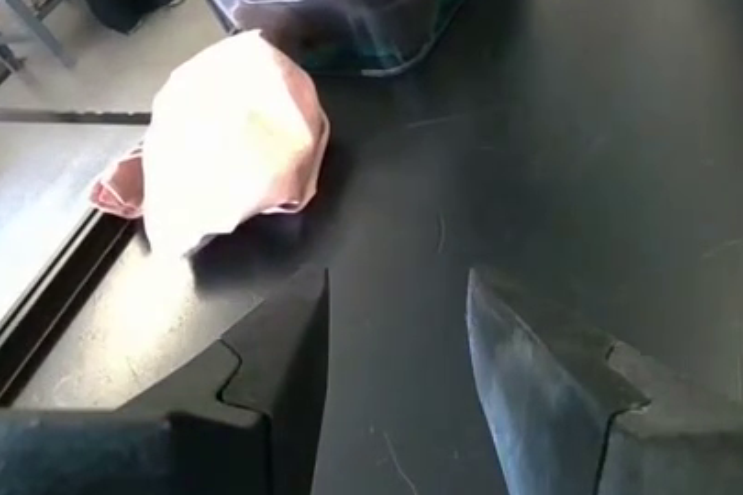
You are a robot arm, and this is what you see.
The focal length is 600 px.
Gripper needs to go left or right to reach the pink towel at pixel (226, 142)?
Going by the photo, left.

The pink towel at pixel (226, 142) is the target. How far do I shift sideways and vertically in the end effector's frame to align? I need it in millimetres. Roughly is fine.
Move 83 mm to the left and 34 mm down.

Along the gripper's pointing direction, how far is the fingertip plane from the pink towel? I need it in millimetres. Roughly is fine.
Still 236 mm.

